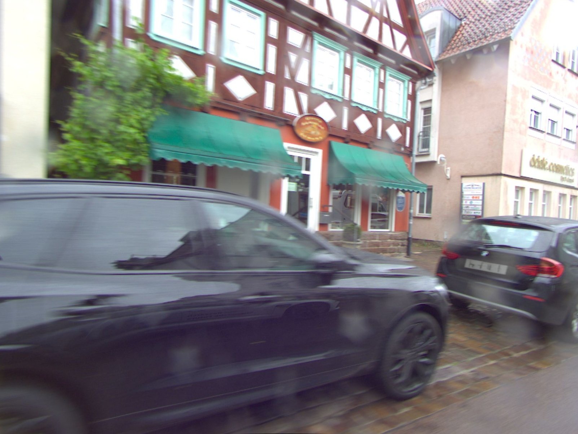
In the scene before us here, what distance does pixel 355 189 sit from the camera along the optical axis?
10520 mm

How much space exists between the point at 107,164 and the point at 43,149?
0.93 metres

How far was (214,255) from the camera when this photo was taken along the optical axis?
2147 millimetres

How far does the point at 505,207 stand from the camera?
43.7 ft

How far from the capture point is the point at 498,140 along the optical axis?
42.6 ft

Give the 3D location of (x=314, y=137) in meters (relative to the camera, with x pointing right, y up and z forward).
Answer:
(0.66, 1.99, 9.25)

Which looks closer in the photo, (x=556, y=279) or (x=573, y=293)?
(x=556, y=279)

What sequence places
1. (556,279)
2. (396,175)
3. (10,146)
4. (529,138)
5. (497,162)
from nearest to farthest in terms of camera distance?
(556,279)
(10,146)
(396,175)
(497,162)
(529,138)

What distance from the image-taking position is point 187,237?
2162mm

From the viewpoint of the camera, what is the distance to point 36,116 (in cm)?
624

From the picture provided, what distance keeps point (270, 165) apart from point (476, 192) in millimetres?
9490

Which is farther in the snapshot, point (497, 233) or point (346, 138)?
point (346, 138)

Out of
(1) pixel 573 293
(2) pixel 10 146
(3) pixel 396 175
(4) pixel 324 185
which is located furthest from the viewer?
(3) pixel 396 175

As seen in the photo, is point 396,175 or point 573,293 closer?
point 573,293

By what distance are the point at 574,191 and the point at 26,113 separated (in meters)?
20.7

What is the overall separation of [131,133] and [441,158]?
1212 centimetres

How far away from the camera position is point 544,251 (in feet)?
14.1

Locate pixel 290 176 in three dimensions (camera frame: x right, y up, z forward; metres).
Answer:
(0.03, 0.89, 8.22)

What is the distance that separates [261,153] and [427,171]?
9987 mm

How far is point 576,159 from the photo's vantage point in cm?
1655

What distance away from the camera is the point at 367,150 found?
414 inches

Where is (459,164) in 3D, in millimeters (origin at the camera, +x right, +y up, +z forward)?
(6725, 2007, 14116)

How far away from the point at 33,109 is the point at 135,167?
84.1 inches
